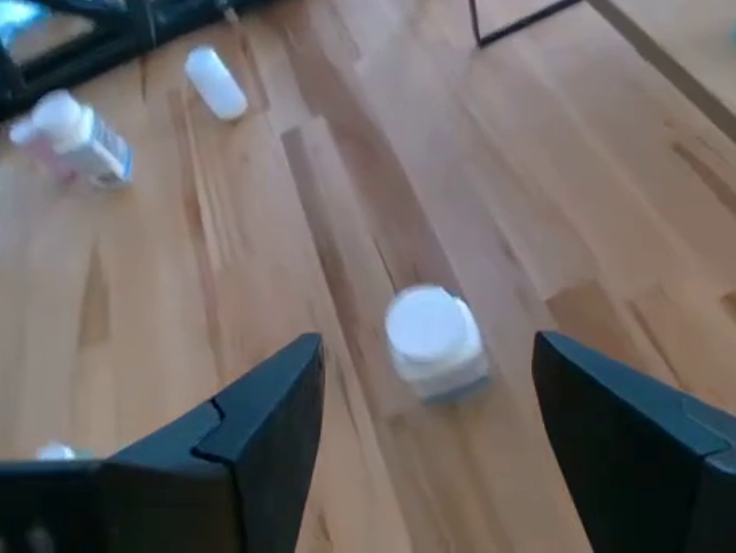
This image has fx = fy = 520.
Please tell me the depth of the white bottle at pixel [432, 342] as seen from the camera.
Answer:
0.257 metres
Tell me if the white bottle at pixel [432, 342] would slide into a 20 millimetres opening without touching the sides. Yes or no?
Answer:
no
